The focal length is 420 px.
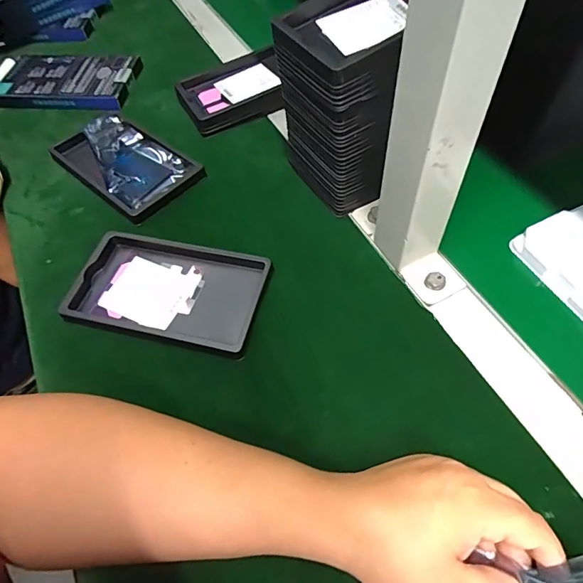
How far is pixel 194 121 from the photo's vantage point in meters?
0.481

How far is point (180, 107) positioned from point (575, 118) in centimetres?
41.1

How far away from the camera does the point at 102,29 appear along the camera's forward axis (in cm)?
63.6

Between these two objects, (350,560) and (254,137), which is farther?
(254,137)

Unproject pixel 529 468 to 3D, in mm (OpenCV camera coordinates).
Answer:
(154, 115, 276)

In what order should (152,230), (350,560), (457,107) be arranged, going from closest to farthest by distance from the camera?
(350,560) < (457,107) < (152,230)

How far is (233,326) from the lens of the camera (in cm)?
32.5

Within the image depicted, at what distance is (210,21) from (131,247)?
0.436 m

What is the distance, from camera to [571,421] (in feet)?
0.956

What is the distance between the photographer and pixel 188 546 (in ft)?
0.725

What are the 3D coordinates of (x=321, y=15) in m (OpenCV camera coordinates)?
(0.024, -0.217, 0.334)

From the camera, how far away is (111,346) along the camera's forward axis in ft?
1.102

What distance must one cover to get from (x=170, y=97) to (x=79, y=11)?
26.3cm

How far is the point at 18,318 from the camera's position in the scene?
1.936ft

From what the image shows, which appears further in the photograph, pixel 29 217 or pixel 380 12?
pixel 29 217

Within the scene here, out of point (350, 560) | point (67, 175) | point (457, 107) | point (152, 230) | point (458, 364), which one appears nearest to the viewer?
point (350, 560)

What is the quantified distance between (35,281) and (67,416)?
18.2 centimetres

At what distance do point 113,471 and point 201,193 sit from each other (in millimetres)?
288

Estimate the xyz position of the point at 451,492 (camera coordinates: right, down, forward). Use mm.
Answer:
(80, 101, 213)

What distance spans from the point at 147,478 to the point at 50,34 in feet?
2.206

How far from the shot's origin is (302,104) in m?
0.351

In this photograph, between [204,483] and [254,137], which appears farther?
[254,137]

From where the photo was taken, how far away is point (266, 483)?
0.229 m
